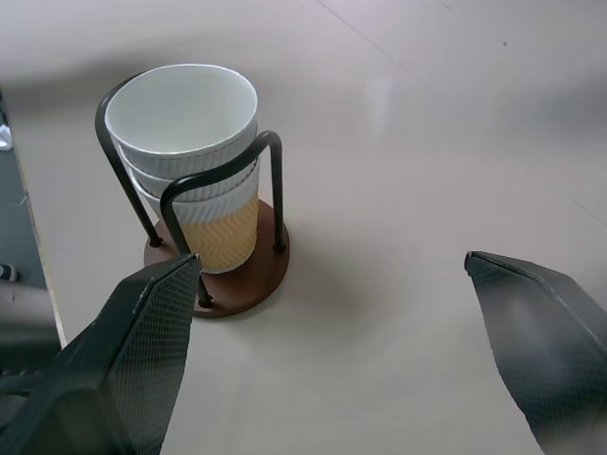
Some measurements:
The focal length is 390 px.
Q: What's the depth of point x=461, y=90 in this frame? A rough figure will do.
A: The distance from the camera to point x=461, y=90 is 415 mm.
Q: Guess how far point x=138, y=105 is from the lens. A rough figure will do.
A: The depth at point x=138, y=105 is 190 mm.
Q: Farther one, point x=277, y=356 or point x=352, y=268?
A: Of point x=277, y=356 and point x=352, y=268, the more remote from the camera is point x=352, y=268.
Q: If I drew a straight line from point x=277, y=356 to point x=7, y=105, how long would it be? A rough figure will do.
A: In the real scene, point x=277, y=356 and point x=7, y=105 are separated by 382 mm, point to point.
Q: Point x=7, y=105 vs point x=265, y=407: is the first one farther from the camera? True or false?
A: True.
